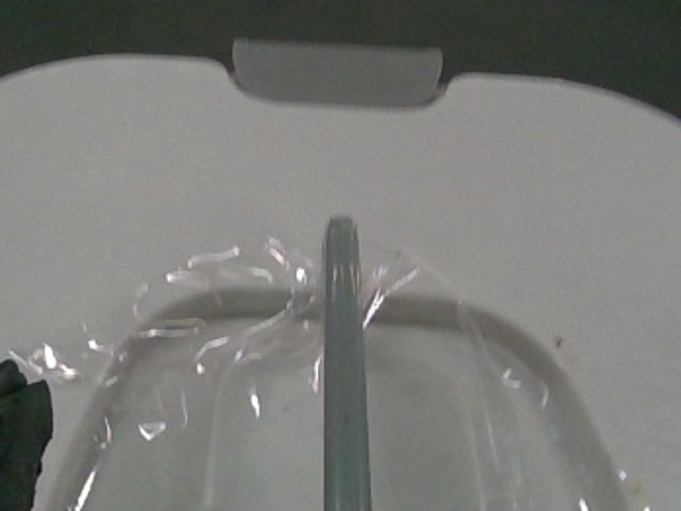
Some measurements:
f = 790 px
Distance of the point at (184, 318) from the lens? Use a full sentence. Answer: The range from the camera to the point at (184, 318) is 16.9 centimeters.
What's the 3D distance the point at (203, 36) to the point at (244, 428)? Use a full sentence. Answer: As the crow flies, the point at (203, 36) to the point at (244, 428) is 53.8 centimeters.
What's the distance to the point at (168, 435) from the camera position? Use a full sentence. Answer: From the lens, the point at (168, 435) is about 15.0 centimeters away.
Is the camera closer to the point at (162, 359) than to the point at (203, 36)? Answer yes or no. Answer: yes
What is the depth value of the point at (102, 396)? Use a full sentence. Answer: The z-distance from the camera to the point at (102, 396) is 15.5 centimeters.
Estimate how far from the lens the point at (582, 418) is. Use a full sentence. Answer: The point at (582, 418) lies at roughly 16.2 centimeters from the camera.
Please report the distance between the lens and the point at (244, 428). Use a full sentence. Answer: Relative to the camera, the point at (244, 428) sits at a depth of 15.2 centimeters.
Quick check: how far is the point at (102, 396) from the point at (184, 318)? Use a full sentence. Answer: Going straight from the point at (102, 396) to the point at (184, 318) covers 2.4 centimeters.
